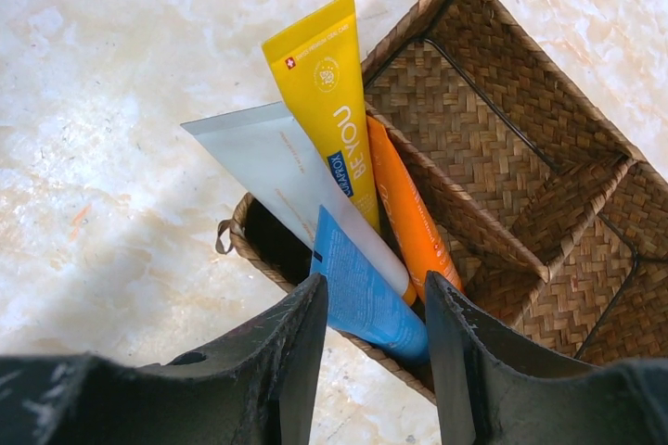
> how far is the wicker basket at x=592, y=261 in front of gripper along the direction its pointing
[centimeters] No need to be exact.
Approx. 10cm.
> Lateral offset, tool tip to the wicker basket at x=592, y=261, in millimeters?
About 171mm to the right.
